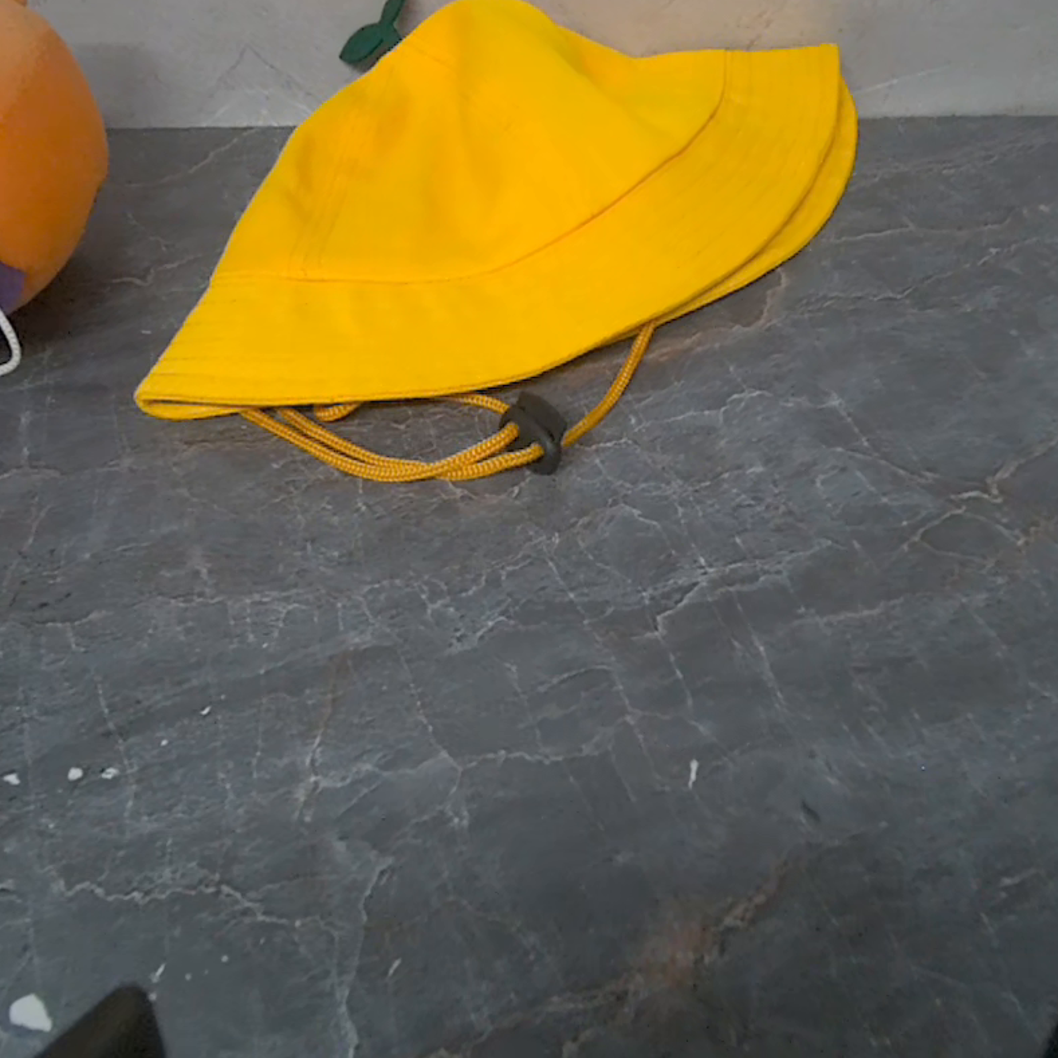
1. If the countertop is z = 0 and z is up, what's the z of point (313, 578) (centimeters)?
0.0cm
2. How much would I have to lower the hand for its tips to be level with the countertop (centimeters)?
7.9cm
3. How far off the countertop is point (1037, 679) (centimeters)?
0.0cm
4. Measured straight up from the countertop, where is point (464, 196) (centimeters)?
2.1cm
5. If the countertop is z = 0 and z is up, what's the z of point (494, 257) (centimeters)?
1.9cm
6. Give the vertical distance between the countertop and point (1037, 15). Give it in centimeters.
3.9cm
